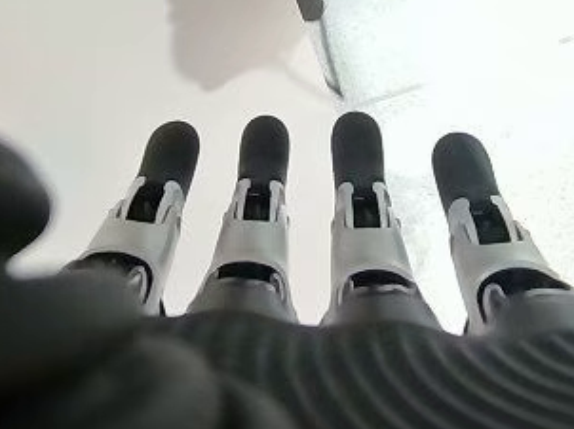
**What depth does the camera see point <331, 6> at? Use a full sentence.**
In camera coordinates, point <331, 6> has a depth of 58.6cm.

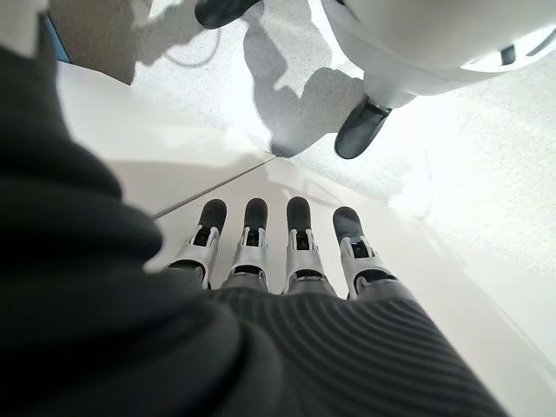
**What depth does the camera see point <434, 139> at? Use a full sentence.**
In camera coordinates, point <434, 139> has a depth of 54.3cm.

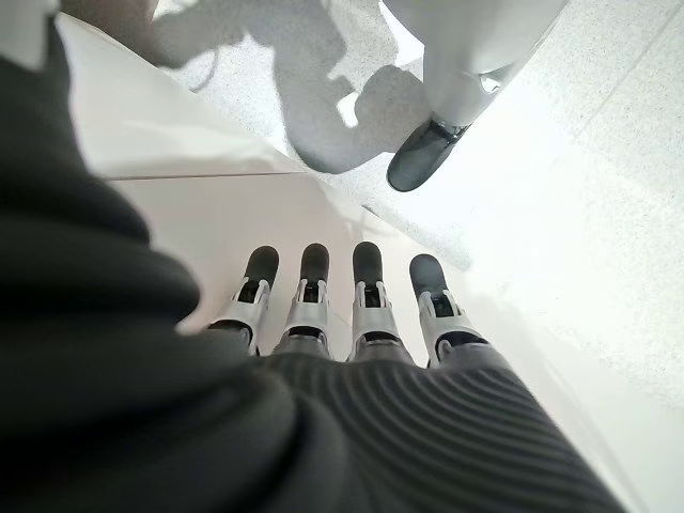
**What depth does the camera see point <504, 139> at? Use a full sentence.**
In camera coordinates, point <504, 139> has a depth of 51.8cm.

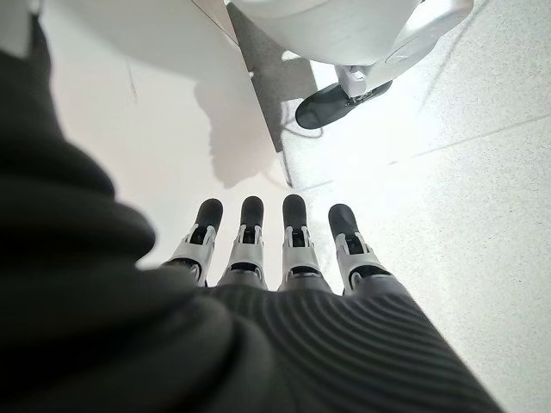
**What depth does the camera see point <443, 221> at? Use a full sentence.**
In camera coordinates, point <443, 221> has a depth of 55.8cm.

